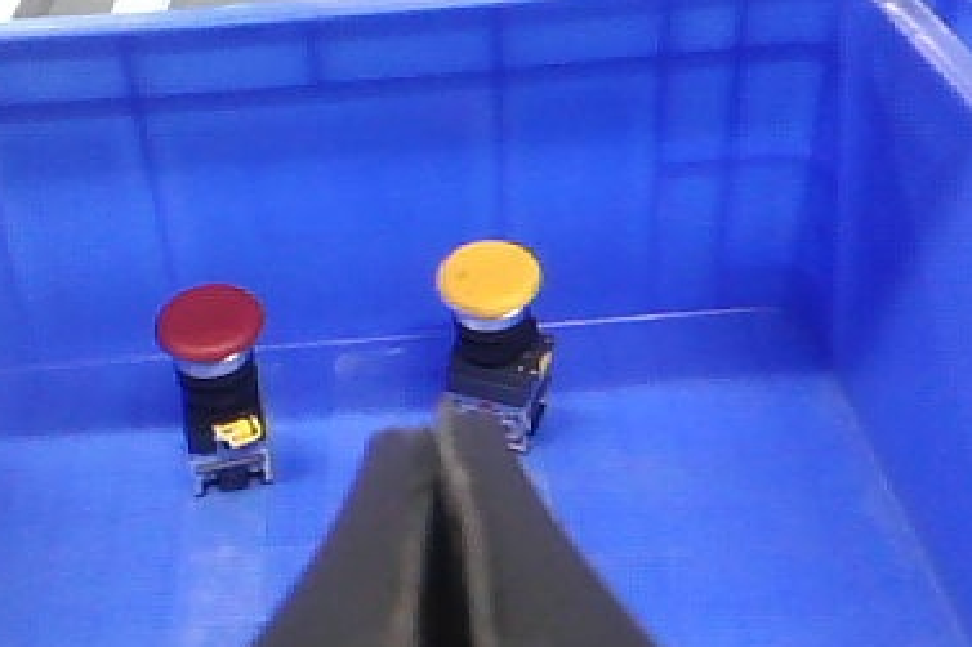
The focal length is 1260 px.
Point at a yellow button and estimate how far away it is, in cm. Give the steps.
Pixel: (491, 277)
Endpoints: (437, 279), (540, 279)
Apparent span = 540 − 437 = 103 px
Real span ≈ 3.7 cm
Distance = focal length × real span ÷ apparent span = 1260 × 3.7 ÷ 103 = 45.3 cm
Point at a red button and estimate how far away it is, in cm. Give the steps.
Pixel: (210, 323)
Endpoints: (158, 323), (261, 323)
Apparent span = 261 − 158 = 103 px
Real span ≈ 3.7 cm
Distance = focal length × real span ÷ apparent span = 1260 × 3.7 ÷ 103 = 45.3 cm
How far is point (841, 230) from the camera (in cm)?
49.0
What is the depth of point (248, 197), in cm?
50.2
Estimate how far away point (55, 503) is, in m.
0.478
